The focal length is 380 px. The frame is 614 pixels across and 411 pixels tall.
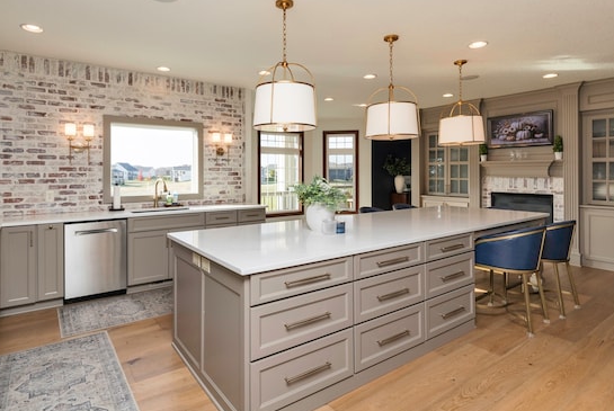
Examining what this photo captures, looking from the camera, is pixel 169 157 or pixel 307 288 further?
pixel 169 157

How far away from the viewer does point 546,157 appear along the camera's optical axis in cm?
587

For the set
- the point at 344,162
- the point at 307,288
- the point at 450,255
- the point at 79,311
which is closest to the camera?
the point at 307,288

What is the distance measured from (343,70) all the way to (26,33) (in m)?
3.33

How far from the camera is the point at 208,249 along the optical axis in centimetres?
222

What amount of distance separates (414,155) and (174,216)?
17.1 feet

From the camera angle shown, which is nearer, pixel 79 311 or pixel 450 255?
pixel 450 255

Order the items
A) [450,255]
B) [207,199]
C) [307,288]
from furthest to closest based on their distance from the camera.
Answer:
[207,199]
[450,255]
[307,288]

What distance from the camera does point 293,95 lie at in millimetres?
2348

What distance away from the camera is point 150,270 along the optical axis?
4.21 m

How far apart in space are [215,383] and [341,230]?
130 centimetres

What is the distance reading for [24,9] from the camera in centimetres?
281

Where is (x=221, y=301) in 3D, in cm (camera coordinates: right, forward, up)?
(-48, 208, -53)

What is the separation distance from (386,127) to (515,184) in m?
4.27

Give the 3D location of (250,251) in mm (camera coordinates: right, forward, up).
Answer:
(-328, 2163, -265)

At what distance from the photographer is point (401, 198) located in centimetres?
901

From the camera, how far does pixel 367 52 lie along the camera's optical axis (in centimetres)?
397

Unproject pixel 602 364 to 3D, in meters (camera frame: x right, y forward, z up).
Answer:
(2.06, 2.78, -1.11)

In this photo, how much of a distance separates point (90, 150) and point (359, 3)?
3458mm

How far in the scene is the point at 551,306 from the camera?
3895mm

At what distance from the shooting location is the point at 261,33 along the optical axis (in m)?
3.39

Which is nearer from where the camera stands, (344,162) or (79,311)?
(79,311)

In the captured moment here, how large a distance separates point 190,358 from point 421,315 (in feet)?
5.40
